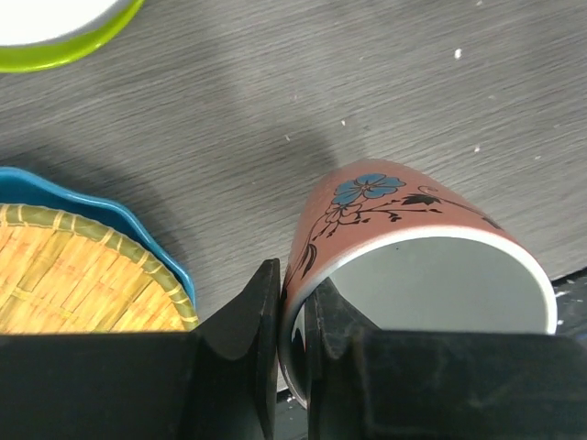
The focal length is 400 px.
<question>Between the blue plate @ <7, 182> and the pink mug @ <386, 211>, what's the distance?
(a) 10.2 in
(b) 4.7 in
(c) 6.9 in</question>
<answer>c</answer>
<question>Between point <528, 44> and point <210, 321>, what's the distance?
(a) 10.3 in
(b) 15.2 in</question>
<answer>a</answer>
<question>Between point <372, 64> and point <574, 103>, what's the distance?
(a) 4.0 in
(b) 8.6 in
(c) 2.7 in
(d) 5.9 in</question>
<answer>d</answer>
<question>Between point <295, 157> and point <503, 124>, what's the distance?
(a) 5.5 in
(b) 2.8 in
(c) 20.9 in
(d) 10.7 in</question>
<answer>a</answer>
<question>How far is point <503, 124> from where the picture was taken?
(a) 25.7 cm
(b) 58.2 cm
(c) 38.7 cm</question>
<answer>a</answer>
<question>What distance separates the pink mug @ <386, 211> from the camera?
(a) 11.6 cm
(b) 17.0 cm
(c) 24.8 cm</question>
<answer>a</answer>
